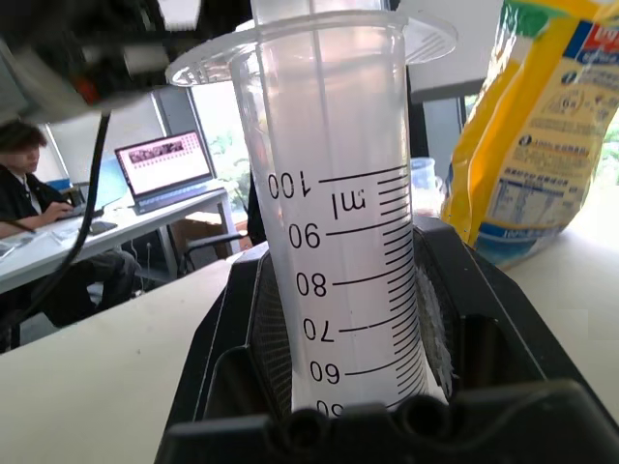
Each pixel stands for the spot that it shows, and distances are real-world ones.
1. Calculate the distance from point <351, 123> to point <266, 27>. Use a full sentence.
Measured in 3D, the distance from point <351, 123> to point <266, 27> is 1 in.
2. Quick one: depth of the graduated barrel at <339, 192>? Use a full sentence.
The graduated barrel at <339, 192> lies at roughly 3 in from the camera.
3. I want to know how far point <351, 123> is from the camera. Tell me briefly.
The distance between the lens and point <351, 123> is 3 in.
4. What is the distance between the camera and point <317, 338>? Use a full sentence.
The distance from the camera to point <317, 338> comes out to 3 in.
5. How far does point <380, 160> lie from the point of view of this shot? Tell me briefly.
Point <380, 160> has a depth from the camera of 3 in.
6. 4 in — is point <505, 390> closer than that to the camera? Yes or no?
yes
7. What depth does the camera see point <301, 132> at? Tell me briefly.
The picture puts point <301, 132> at a depth of 3 in.
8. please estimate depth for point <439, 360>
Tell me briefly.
Point <439, 360> sits 3 in from the camera.
